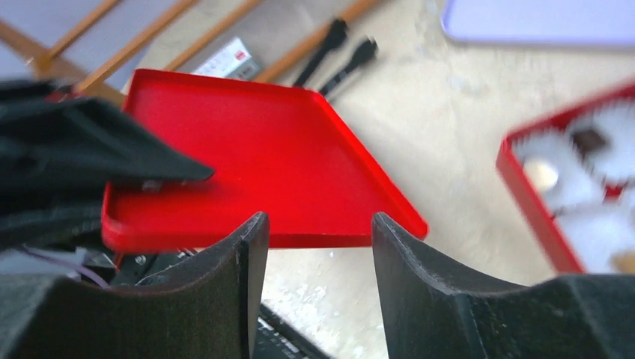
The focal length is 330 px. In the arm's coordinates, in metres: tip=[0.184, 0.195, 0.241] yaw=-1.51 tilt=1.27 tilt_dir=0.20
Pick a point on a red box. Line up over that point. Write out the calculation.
Red box: at (535, 209)
Spot straight below the gripper: (357, 238)
Error right in the image ≈ 0.123 m
Error up in the image ≈ 0.041 m
Image right, in the arm's axes = (cos(yaw), sin(yaw)) = (cos(-1.51), sin(-1.51)) = (0.061, -0.998)
Image up, in the arm's axes = (-sin(yaw), cos(yaw)) = (0.998, 0.061)
Move = error right × image right + error up × image up = 0.123 × (0.061, -0.998) + 0.041 × (0.998, 0.061) = (0.048, -0.120) m
New position = tip + move = (0.184, 0.195) + (0.048, -0.120) = (0.232, 0.075) m
Length of the move = √(0.048² + (-0.120)²) = 0.129 m
Lined up before moving (within 0.02 m)? 0.129 ≥ 0.02, so no
